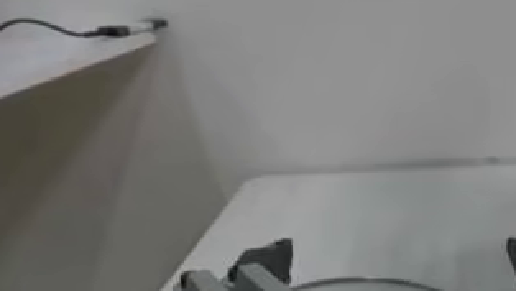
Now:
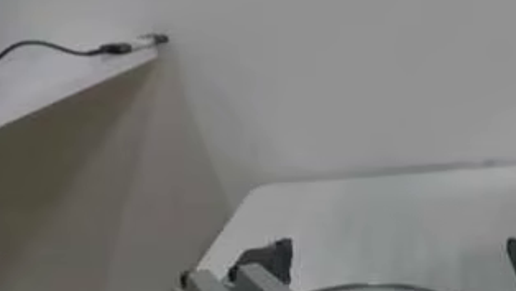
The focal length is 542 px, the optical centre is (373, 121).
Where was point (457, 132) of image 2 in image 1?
[458, 127]
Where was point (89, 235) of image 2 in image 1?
[81, 222]
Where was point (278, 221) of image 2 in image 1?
[274, 215]
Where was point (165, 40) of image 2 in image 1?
[163, 25]
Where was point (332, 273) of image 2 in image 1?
[328, 268]
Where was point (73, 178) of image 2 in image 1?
[66, 163]
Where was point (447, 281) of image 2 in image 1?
[444, 278]
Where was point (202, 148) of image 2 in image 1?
[199, 136]
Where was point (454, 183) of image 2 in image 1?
[454, 179]
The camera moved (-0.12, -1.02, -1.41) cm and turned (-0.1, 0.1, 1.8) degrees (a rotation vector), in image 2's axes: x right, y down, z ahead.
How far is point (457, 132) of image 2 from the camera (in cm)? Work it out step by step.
Match in image 1: (458, 127)
Lens distortion: small
Without the rotation = (458, 127) rotated by (0.1, -0.1, -1.8) degrees = (457, 123)
Disparity in y = 123 - 132 = -9 px, too small to triangulate
Depth by eye ≈ 71.0 cm
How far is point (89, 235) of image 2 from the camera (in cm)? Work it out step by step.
Match in image 1: (81, 222)
Lens distortion: small
Without the rotation = (81, 222) rotated by (0.1, -0.1, -1.8) degrees = (83, 230)
Disparity in x = 83 - 89 = -6 px, too small to triangulate
Depth by eye ≈ 83.1 cm
